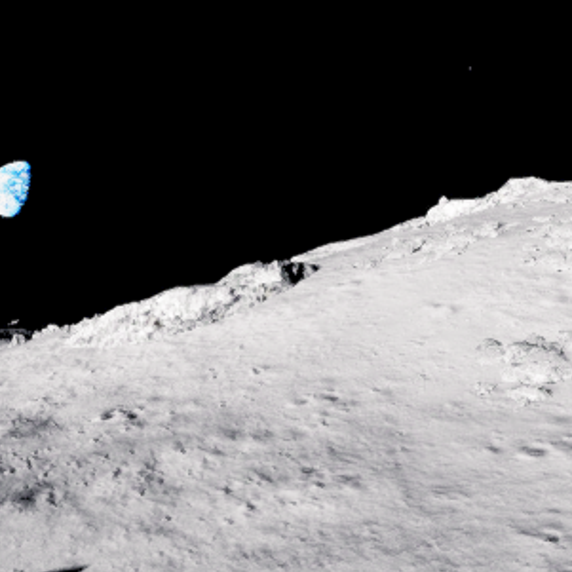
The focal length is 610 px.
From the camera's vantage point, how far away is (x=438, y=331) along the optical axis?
84.2 feet

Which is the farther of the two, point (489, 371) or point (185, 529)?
point (489, 371)

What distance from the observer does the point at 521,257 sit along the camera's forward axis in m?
30.7

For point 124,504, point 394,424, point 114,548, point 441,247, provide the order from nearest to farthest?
1. point 114,548
2. point 124,504
3. point 394,424
4. point 441,247

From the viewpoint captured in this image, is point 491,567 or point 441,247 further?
point 441,247

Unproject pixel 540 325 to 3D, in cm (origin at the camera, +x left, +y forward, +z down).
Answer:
(-1012, 2350, 154)

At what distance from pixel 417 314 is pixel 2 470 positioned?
16.7 metres

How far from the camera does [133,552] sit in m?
14.9

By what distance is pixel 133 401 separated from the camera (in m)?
26.3

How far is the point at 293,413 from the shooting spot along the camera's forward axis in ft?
70.9

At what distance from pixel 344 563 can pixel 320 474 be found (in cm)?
425

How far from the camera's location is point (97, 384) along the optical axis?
30361 millimetres

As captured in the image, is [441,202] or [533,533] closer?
[533,533]

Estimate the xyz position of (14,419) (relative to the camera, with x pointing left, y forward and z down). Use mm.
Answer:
(10586, 27031, 5012)

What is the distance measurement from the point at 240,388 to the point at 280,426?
185 inches

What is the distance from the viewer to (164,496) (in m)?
17.4

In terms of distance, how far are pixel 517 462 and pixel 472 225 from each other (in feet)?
90.9

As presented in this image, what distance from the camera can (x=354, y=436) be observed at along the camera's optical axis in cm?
1895

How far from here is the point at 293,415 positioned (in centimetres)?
2146

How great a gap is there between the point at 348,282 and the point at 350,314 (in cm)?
566

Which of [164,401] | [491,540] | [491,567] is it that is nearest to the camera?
[491,567]

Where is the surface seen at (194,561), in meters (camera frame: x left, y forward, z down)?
(1.75, 14.08, 5.57)

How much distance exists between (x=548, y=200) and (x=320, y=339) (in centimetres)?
2289
